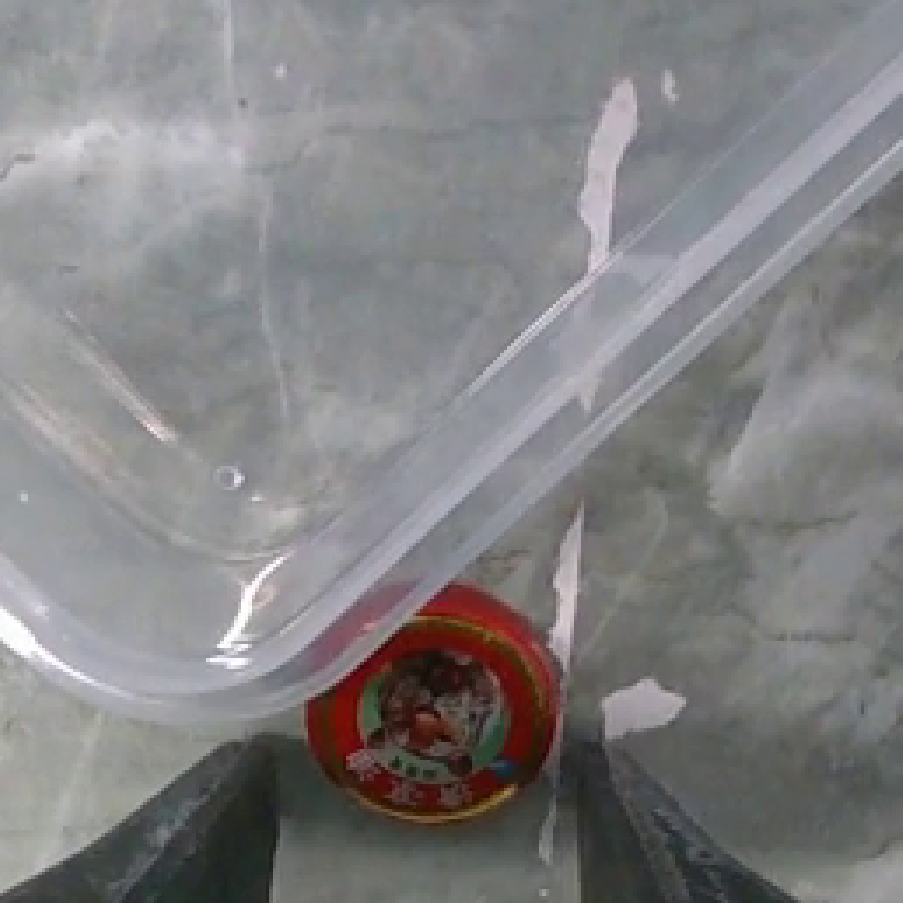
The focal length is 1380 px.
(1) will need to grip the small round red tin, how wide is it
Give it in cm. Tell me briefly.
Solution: 2.6 centimetres
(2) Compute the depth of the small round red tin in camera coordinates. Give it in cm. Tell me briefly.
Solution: 14.5 centimetres or so.
